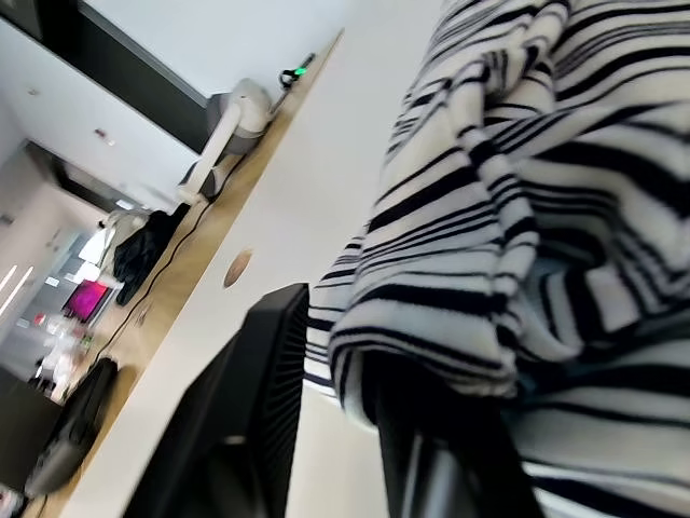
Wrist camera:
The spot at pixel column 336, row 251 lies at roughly 171mm from the camera.
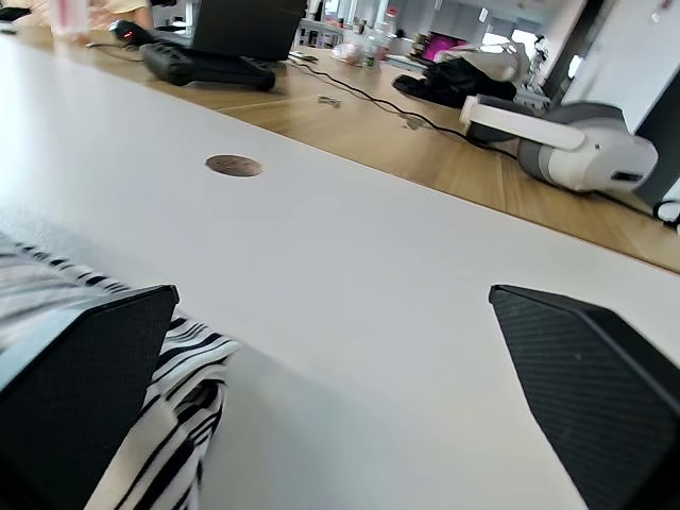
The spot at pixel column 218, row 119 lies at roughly 430mm from the camera.
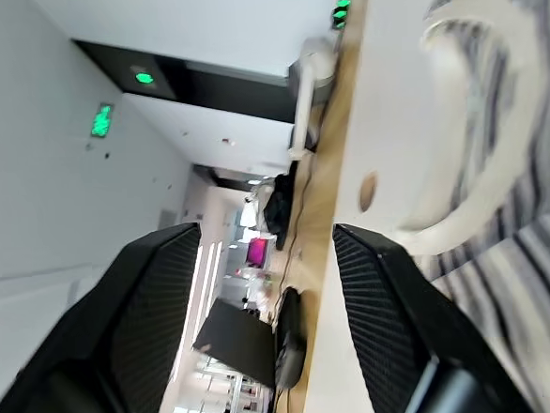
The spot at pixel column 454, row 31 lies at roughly 186mm from the camera.
